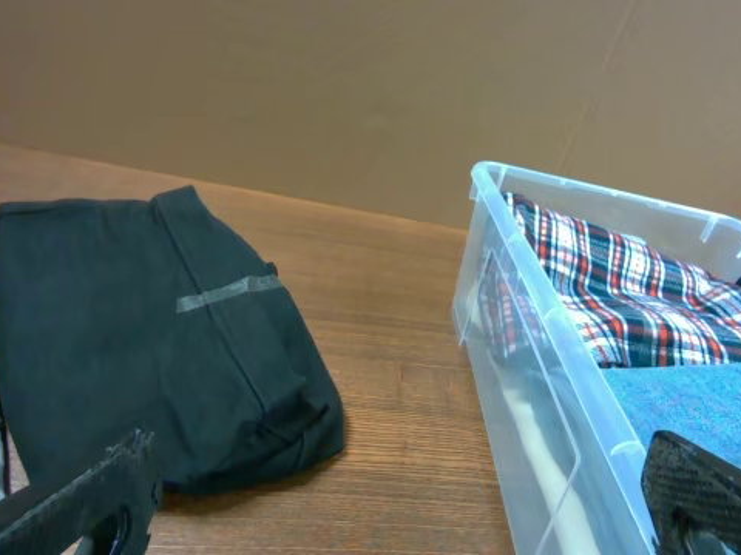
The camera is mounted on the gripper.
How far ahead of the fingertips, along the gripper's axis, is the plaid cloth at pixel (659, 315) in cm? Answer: 23.6 cm
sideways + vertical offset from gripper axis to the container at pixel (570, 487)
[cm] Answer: 7.2 cm right, then 10.5 cm down
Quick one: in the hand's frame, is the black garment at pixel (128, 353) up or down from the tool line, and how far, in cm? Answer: 8.8 cm down
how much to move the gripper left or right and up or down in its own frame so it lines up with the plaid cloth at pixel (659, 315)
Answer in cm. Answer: 18.0 cm right, then 10.7 cm down
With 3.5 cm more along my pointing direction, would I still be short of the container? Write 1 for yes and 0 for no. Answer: 1
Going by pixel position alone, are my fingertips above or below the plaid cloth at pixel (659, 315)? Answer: below
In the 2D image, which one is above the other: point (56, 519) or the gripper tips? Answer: the gripper tips
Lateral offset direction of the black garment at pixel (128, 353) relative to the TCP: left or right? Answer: left
